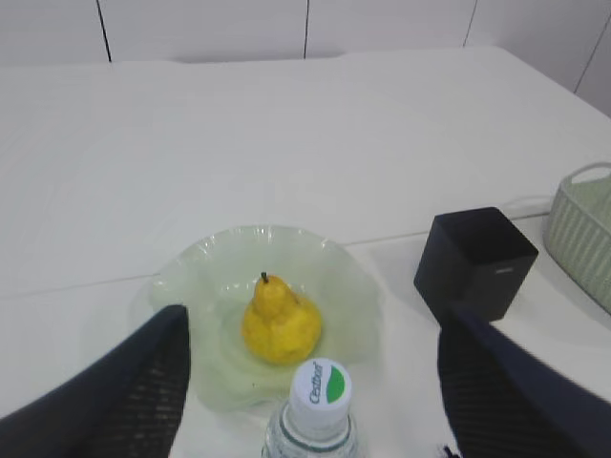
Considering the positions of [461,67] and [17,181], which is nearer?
[17,181]

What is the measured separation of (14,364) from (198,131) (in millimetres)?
443

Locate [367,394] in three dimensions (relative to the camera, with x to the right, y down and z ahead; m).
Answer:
(0.055, 0.165, 0.430)

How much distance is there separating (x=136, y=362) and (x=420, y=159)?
2.294 feet

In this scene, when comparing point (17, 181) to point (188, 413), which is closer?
point (188, 413)

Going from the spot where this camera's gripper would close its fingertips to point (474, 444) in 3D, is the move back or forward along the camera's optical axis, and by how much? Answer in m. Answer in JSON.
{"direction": "back", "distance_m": 0.021}

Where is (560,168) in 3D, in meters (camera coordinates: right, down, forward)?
(0.402, -0.071, 0.749)

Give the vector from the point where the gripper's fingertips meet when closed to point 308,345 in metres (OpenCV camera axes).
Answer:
(0.000, 0.088, 0.304)

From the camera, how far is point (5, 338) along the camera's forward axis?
1.493ft

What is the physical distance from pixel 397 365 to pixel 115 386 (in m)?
0.41

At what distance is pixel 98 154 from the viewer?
0.70 m

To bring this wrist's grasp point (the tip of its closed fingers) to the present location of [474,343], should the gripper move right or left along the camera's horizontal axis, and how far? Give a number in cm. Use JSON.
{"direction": "right", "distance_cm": 3.3}

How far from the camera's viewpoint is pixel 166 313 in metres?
0.11

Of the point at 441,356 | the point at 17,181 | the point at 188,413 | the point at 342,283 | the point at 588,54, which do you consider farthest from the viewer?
the point at 588,54

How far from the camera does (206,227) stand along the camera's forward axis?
0.59 m

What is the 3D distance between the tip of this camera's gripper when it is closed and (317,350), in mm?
345

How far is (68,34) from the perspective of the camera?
892 millimetres

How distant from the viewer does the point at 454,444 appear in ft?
1.31

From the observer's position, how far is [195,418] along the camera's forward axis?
1.330ft

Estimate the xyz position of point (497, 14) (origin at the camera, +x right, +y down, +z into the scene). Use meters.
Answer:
(0.437, -0.454, 1.082)

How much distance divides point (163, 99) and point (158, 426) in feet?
2.69

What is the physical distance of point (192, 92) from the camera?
34.61 inches

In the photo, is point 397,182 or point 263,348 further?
point 397,182

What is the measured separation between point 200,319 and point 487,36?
0.99 meters

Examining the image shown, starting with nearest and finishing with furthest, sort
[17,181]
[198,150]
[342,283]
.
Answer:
[342,283] < [17,181] < [198,150]

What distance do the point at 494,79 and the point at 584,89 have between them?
0.48 meters

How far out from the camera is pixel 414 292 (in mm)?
529
